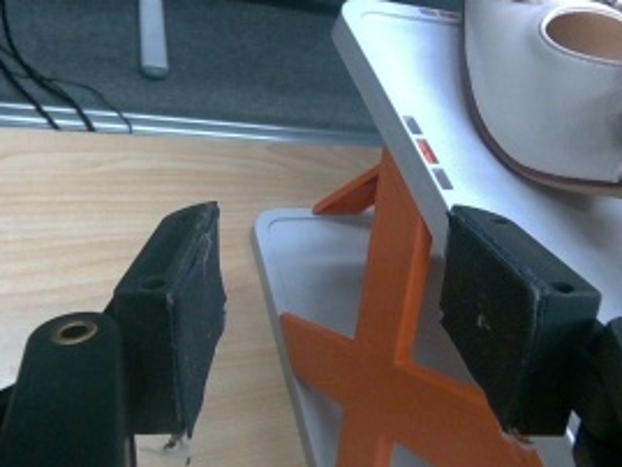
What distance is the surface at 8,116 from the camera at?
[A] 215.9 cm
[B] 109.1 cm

B

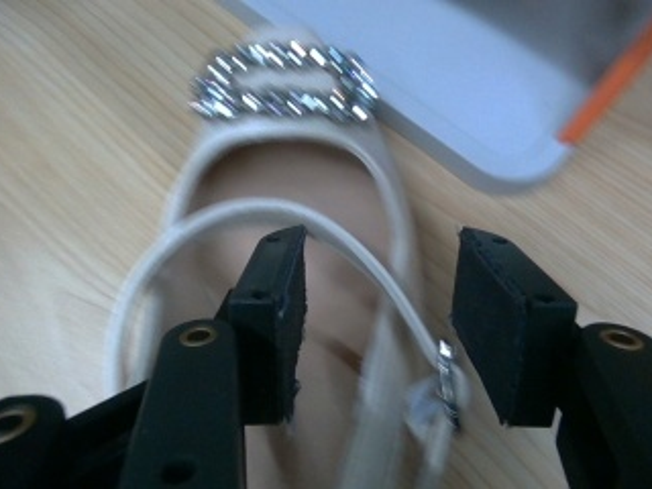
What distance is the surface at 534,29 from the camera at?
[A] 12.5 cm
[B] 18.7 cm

B

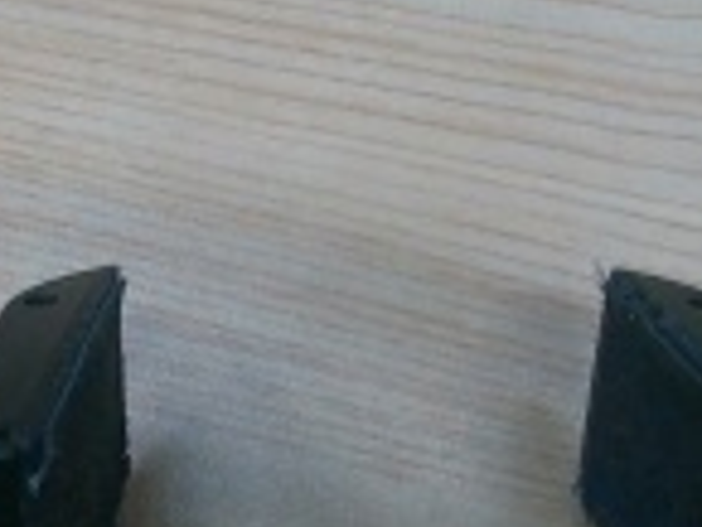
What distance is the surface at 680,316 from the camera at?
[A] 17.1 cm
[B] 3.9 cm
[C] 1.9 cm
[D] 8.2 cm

D

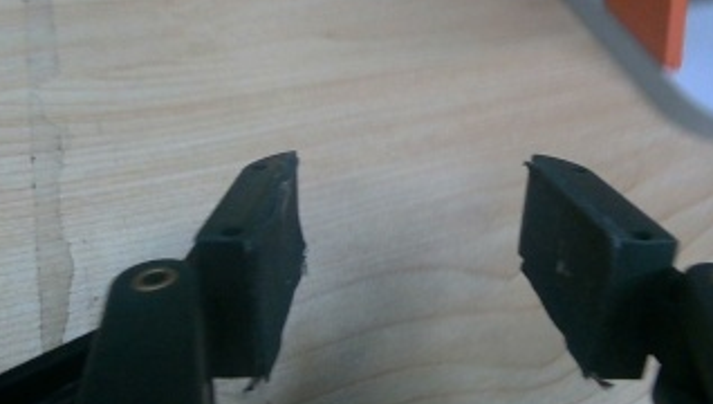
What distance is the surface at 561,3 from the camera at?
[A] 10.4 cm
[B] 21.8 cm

B

